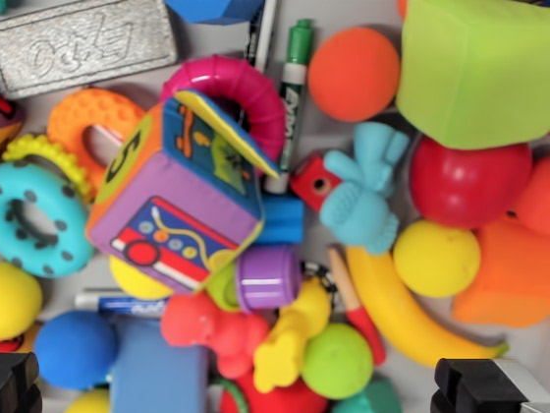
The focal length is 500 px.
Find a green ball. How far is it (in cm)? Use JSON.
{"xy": [337, 361], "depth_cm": 39.4}
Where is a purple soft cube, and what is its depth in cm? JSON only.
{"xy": [180, 188], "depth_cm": 27.6}
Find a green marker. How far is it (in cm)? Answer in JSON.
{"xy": [295, 84], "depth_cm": 35.8}
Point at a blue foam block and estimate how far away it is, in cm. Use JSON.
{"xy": [158, 382], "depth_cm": 40.8}
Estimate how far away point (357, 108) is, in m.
0.339
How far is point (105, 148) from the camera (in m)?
0.389
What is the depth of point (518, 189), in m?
0.345
